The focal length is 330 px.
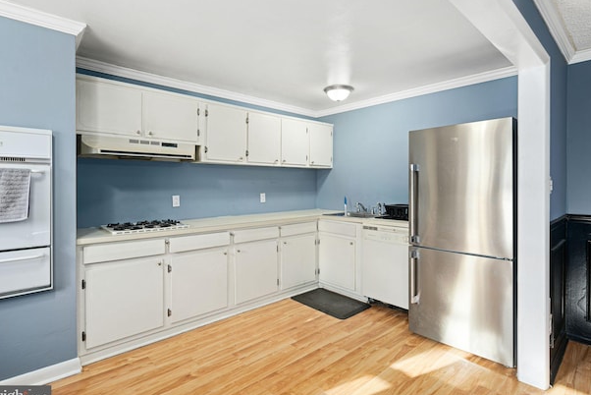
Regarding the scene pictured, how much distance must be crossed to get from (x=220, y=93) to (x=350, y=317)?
2.78m

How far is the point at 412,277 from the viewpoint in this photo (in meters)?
2.84

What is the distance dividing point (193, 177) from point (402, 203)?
236 centimetres

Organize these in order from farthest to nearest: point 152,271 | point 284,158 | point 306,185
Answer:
point 306,185 > point 284,158 > point 152,271

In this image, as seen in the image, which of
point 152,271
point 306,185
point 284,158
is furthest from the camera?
point 306,185

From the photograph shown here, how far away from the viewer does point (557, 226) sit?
98.2 inches

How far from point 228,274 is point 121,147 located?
148 cm

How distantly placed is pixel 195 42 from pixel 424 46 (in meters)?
1.78

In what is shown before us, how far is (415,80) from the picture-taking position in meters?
3.39

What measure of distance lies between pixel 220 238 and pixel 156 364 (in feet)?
3.75

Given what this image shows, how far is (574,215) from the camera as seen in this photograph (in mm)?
2757

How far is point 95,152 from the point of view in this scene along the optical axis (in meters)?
2.56

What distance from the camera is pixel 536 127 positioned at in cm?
210

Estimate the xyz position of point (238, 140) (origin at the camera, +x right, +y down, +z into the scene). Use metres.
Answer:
(-0.62, -0.62, 3.58)

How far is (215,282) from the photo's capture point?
3130 mm

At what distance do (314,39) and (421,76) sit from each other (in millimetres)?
1354

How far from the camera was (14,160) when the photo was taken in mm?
2030

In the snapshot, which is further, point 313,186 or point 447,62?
point 313,186

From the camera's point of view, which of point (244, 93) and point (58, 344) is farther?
point (244, 93)

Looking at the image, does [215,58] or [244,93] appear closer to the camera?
[215,58]

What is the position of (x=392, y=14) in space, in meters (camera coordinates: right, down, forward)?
(0.62, -1.17, 2.12)

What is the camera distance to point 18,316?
2.09m

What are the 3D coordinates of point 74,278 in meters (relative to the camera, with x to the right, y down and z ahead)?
(-1.54, 0.56, 2.30)
